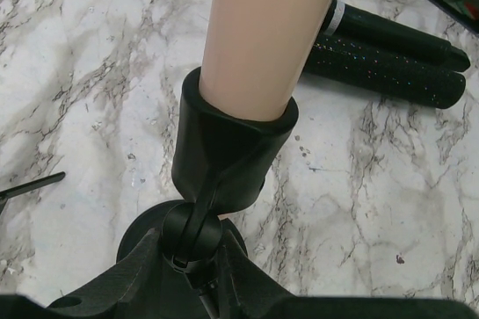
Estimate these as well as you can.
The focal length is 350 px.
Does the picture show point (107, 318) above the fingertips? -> No.
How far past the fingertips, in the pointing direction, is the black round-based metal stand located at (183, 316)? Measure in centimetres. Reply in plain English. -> Counting only the direction the gripper points, the black round-based metal stand located at (183, 316) is ahead of the jaw tips by 2.2 cm.
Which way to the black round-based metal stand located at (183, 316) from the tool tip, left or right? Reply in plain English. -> From the hand's current position, the black round-based metal stand located at (183, 316) is to the left.
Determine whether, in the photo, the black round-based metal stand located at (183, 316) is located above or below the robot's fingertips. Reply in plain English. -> The black round-based metal stand located at (183, 316) appears below the robot's fingertips in the photo.
